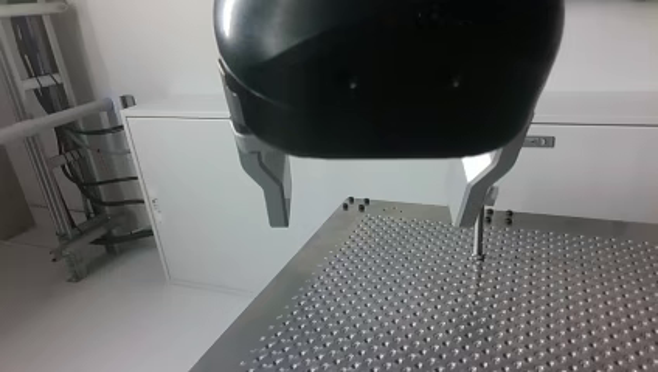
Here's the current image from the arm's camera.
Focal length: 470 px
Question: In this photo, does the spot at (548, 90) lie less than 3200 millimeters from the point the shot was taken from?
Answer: yes

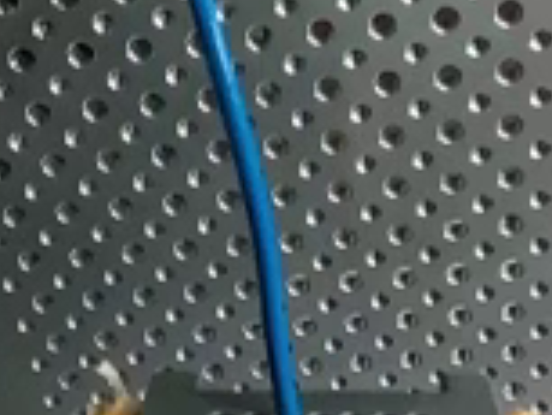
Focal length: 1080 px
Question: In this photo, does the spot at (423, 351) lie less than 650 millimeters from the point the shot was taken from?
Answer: yes

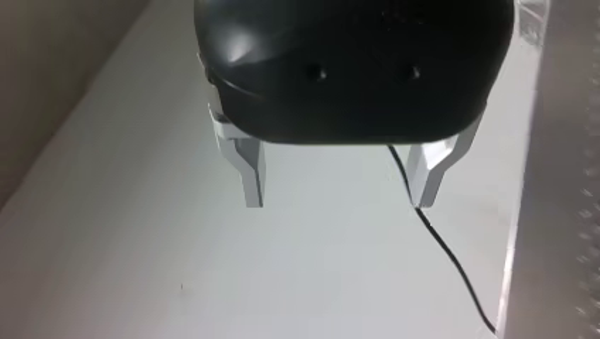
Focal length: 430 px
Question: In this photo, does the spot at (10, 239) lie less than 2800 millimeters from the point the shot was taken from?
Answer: yes

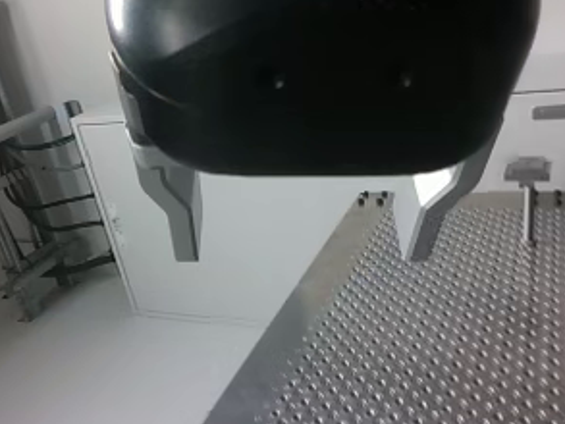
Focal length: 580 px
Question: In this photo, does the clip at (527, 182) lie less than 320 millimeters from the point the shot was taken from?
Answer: no

